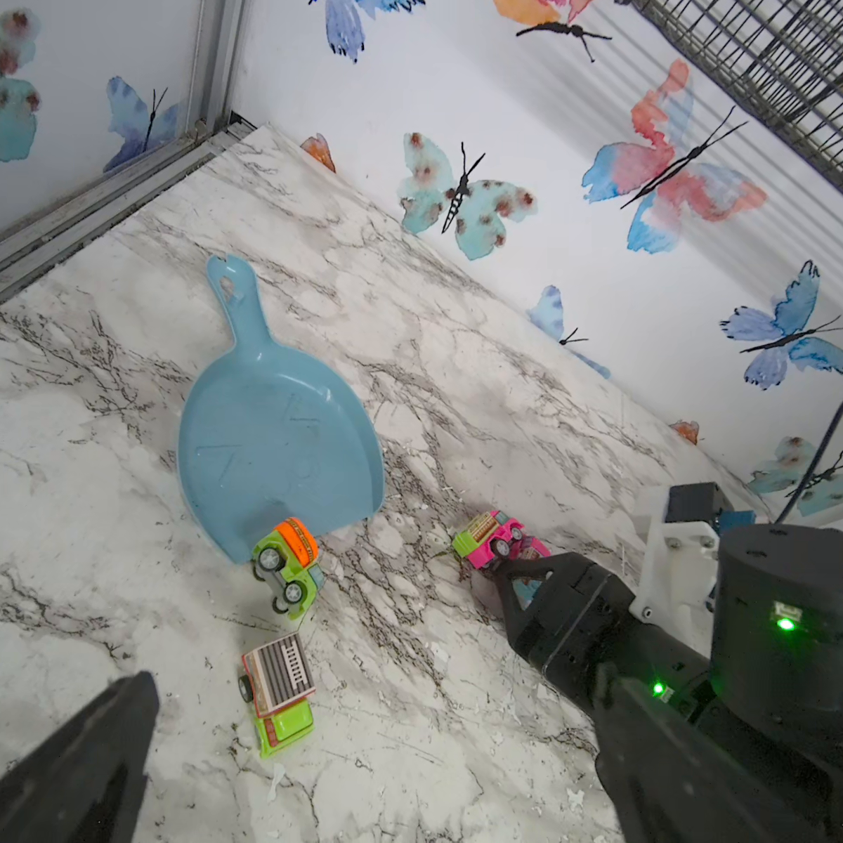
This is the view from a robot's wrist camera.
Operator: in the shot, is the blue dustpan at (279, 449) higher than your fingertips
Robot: Yes.
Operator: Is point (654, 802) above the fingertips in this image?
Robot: No.
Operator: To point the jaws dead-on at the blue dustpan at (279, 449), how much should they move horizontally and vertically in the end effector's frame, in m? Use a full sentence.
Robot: The gripper should go 0.066 metres to the left and 0.074 metres down.
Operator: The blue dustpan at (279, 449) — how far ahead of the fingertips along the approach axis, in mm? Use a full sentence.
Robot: Depth-wise, along the approach, the blue dustpan at (279, 449) lies in front of the fingers by 230 millimetres.
